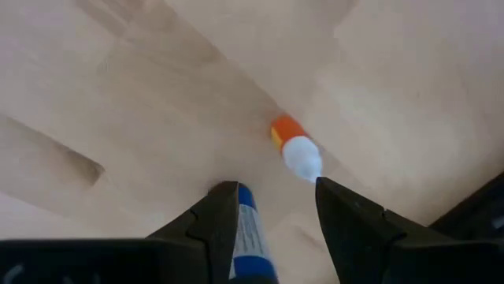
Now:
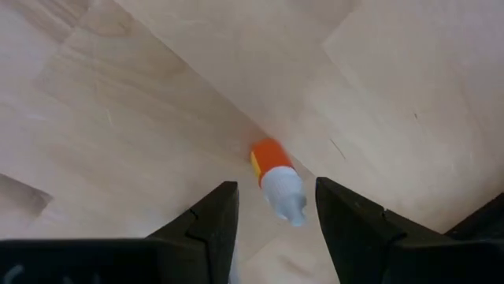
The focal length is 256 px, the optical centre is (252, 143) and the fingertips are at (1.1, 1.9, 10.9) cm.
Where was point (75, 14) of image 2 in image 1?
[131, 11]
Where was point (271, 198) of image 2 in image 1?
[292, 165]
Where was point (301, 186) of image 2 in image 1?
[318, 152]
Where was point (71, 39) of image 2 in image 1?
[127, 33]
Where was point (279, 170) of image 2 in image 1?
[298, 140]
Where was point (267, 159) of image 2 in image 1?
[286, 131]
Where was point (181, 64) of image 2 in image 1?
[214, 52]
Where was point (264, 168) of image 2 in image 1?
[285, 138]
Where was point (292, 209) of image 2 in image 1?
[312, 171]
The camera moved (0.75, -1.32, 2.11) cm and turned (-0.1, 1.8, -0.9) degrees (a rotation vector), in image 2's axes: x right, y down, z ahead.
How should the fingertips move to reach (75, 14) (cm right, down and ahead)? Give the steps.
Same point in image 1: (131, 11)
Lens distortion: small
Corrected for the turn = (131, 11) rotated by (0.1, -1.8, 0.9) degrees = (123, 6)
Parallax in x = 123 - 75 = 48 px
Pixels from centre = 123 - 252 = -129 px
Depth = (focal length · move right - pixels from centre · move ahead) / parallax = (256 · 0.75 - (-129) · 2.11) / 48 = (192 - (-272.19)) / 48 = 464.19 / 48 = 9.7 cm
Right of the camera = (x - centre x) · depth / focal length = (75 - 252) · 9.7 / 256 = -6.7 cm
Down from the camera = (y - centre y) · depth / focal length = (14 - 143) · 9.7 / 256 = -4.9 cm
From the fingertips = (right, down, depth) - fingertips = (-6.7, -4.9, 9.7) - (1.1, 1.9, 10.9) = (-7.8, -6.8, -1.2) cm
If I closed now, would that point be between the fingertips? no
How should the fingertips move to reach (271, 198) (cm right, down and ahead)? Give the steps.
Same point in image 1: (292, 165)
Lens distortion: small
Corrected for the turn = (292, 165) rotated by (0.1, -1.8, 0.9) degrees = (283, 165)
Parallax in y = 165 - 198 = -33 px
Pixels from centre = 165 - 143 = 22 px
Depth = (focal length · move down - pixels from centre · move ahead) / parallax = (256 · (-1.32) - 22 · 2.11) / (-33) = (-337.92 - 46.42) / (-33) = -384.34 / (-33) = 11.6 cm
Right of the camera = (x - centre x) · depth / focal length = (271 - 252) · 11.6 / 256 = 0.9 cm
Down from the camera = (y - centre y) · depth / focal length = (198 - 143) · 11.6 / 256 = 2.5 cm
From the fingertips = (right, down, depth) - fingertips = (0.9, 2.5, 11.6) - (1.1, 1.9, 10.9) = (-0.2, 0.6, 0.7) cm
If I closed now, would that point be between the fingertips? yes
